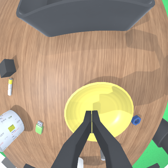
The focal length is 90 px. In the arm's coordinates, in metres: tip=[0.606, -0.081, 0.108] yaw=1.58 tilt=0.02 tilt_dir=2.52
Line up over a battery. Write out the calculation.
Battery: pixel (10, 86)
Spot straight below the gripper: (91, 110)
Offset right in the picture ≈ -0.197 m
Offset up in the picture ≈ 0.045 m
Picture right, in the arm's axes = (cos(yaw), sin(yaw)) = (cos(1.58), sin(1.58)) = (-0.009, 1.000)
Picture up, in the arm's axes = (-sin(yaw), cos(yaw)) = (-1.000, -0.009)
Move = offset right × picture right + offset up × picture up = -0.197 × (-0.009, 1.000) + 0.045 × (-1.000, -0.009) = (-0.043, -0.197) m
New position = tip + move = (0.606, -0.081) + (-0.043, -0.197) = (0.563, -0.278) m
Distance to move = √((-0.043)² + (-0.197)²) = 0.202 m
Lined up already (within 0.02 m)? 0.202 ≥ 0.02, so no
